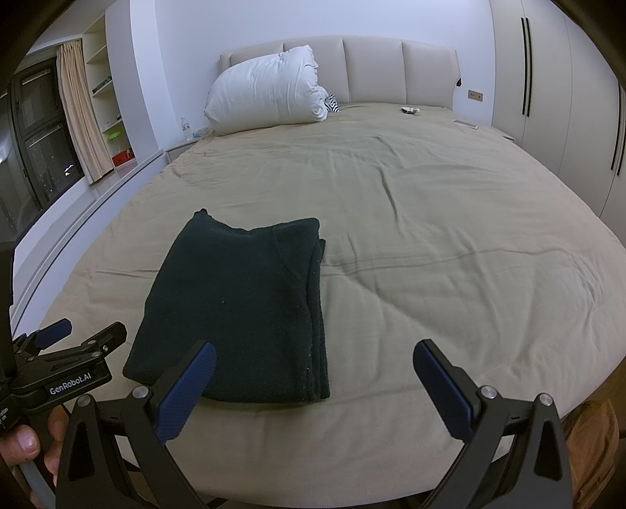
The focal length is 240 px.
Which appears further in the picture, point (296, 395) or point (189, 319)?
point (189, 319)

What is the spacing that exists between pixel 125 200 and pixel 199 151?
885mm

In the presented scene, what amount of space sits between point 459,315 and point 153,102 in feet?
7.934

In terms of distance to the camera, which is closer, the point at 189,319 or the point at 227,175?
the point at 189,319

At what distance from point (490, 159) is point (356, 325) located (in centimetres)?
86.7

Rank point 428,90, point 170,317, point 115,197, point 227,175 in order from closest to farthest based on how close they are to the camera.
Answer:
point 170,317 → point 227,175 → point 115,197 → point 428,90

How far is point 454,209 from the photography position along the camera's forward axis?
40.8cm

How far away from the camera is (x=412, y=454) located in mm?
153

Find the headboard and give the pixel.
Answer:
(391,67)

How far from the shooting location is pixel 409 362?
21.8 centimetres

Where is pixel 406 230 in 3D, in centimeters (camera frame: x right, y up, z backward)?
(15.2, 6.7, -36.9)

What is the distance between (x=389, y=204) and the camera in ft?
1.443

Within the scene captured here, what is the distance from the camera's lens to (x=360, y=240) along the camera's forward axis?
1.192 feet

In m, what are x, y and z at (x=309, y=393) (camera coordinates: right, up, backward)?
(-0.003, -0.110, -0.197)

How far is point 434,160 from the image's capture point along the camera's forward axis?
0.613 m

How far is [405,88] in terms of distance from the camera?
4.674ft

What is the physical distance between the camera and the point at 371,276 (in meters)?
0.306

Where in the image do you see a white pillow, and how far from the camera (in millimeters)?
[270, 90], 948 millimeters

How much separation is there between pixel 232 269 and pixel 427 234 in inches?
11.80
